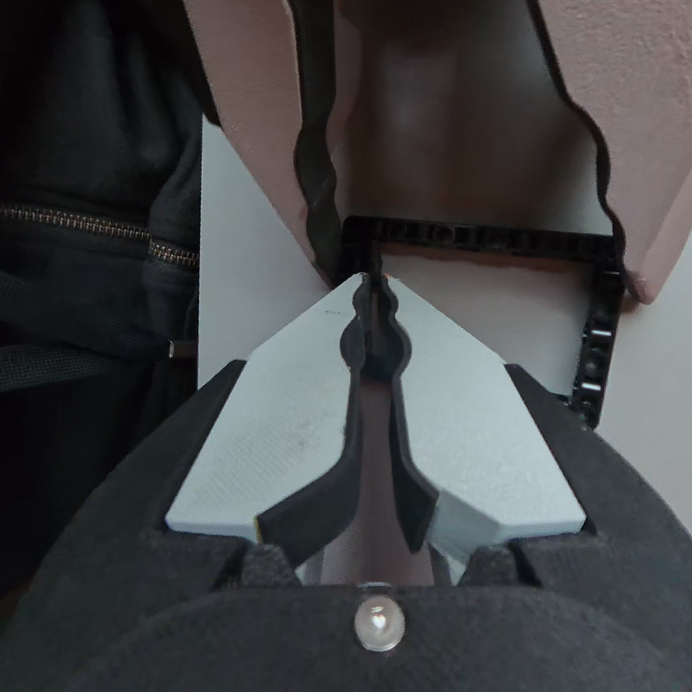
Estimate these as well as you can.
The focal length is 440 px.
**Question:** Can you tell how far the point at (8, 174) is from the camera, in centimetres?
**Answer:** approximately 17.4 cm

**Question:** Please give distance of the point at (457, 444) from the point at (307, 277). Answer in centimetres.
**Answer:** approximately 10.7 cm

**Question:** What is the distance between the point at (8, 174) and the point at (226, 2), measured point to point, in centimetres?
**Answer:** approximately 13.8 cm

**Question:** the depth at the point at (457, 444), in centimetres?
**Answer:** approximately 7.6 cm

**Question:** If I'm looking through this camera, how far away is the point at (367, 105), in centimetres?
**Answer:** approximately 14.6 cm

